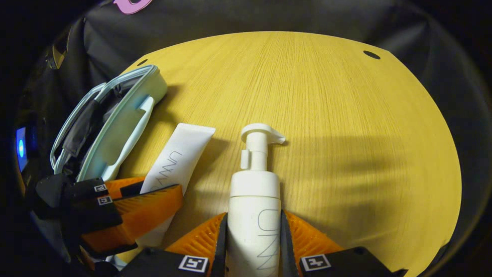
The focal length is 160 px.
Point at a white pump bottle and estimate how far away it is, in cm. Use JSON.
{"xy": [255, 211], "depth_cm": 11.6}
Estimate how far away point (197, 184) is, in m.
0.179
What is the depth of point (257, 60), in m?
0.314
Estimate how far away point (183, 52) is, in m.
0.432
